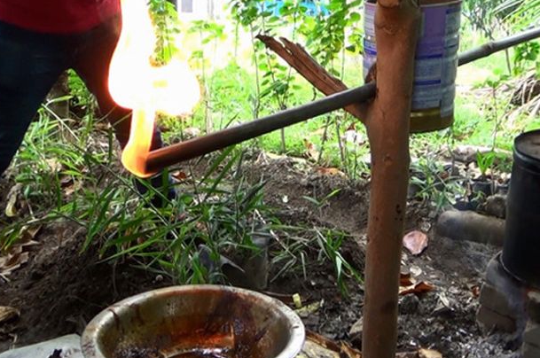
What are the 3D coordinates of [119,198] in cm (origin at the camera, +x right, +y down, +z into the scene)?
(-66, 9, 297)

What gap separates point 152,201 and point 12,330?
0.78 m

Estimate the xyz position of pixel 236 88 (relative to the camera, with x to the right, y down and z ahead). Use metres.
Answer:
(-0.27, -0.74, 5.53)

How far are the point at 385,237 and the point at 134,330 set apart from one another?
717 mm

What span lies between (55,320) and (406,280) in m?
1.51

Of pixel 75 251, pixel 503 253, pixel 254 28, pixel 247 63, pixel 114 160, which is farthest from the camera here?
pixel 247 63

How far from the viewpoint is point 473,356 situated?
8.08ft

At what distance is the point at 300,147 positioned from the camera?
15.1 feet

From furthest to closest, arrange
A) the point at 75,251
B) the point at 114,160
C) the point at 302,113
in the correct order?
the point at 114,160 > the point at 75,251 > the point at 302,113

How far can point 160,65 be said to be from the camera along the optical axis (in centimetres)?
444

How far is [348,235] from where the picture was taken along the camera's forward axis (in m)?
3.23

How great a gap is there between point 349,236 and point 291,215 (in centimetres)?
31

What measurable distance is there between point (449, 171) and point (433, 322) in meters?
1.32

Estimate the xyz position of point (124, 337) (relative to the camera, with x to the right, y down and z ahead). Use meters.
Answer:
(-0.37, 0.40, 1.73)

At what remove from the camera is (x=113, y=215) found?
2.83 m

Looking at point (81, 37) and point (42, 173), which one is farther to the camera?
point (42, 173)

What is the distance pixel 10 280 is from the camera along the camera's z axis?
3.13 meters

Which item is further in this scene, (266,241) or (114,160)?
(114,160)

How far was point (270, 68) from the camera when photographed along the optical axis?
167 inches

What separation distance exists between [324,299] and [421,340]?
0.46 meters

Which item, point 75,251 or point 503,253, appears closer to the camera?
point 503,253

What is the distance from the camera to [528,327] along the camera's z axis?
2.28 meters

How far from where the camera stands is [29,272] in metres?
3.11
